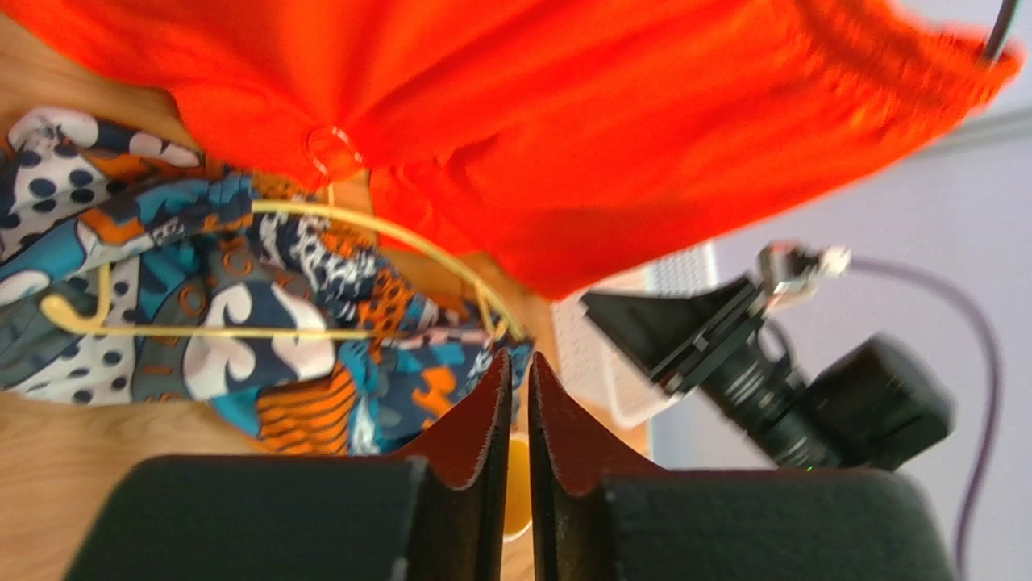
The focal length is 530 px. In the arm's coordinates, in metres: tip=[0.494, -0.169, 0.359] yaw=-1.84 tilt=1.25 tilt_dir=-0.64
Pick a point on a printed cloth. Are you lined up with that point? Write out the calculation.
Printed cloth: at (119, 200)
Going straight down, the gripper lands at: (198, 385)
Gap right in the picture ≈ -0.059 m
Gap up in the picture ≈ 0.107 m
Picture right, in the arm's axes = (cos(yaw), sin(yaw)) = (cos(-1.84), sin(-1.84)) = (-0.266, -0.964)
Picture up, in the arm's axes = (-sin(yaw), cos(yaw)) = (0.964, -0.266)
Move = gap right · picture right + gap up · picture up = -0.059 · (-0.266, -0.964) + 0.107 · (0.964, -0.266) = (0.119, 0.028) m
Goal = tip + move = (0.494, -0.169) + (0.119, 0.028) = (0.613, -0.141) m
Distance to move = √(0.119² + 0.028²) = 0.122 m
Lined up (within 0.02 m)? 0.122 ≥ 0.02, so no
